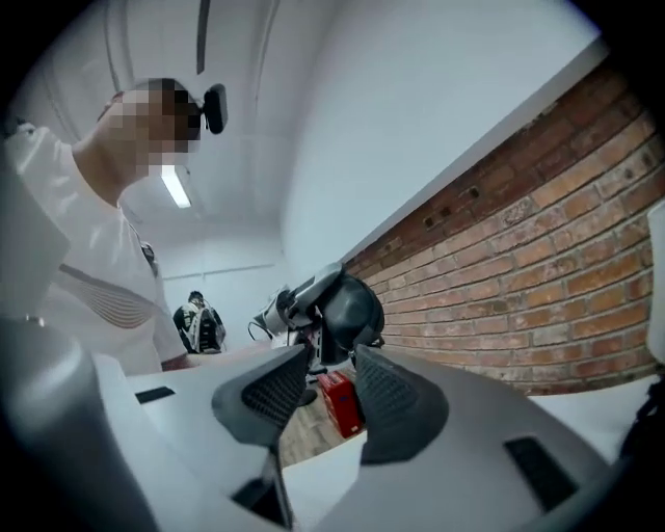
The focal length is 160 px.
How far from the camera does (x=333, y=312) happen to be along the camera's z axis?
19.2 centimetres

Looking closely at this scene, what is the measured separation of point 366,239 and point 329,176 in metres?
0.497

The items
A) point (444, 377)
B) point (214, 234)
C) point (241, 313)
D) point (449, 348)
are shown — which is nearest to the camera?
point (444, 377)

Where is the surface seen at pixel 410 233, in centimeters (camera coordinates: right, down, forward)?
(33.4, -14.7, 61.1)

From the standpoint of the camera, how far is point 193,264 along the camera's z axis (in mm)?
2151

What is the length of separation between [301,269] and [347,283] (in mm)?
1572

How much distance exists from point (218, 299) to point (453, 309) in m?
2.804

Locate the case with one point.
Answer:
[353,307]

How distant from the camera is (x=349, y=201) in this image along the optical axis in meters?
0.744

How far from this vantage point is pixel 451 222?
17.63 inches

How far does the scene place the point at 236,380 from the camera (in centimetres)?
5.6

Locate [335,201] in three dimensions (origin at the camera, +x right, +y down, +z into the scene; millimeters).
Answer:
(21, -392, 874)

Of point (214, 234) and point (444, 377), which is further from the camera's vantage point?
point (214, 234)

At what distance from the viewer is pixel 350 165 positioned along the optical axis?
685 millimetres

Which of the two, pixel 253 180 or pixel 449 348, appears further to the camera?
pixel 253 180

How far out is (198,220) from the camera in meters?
2.325

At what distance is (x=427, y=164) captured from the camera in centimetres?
36.0

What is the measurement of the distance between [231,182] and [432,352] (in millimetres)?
2786
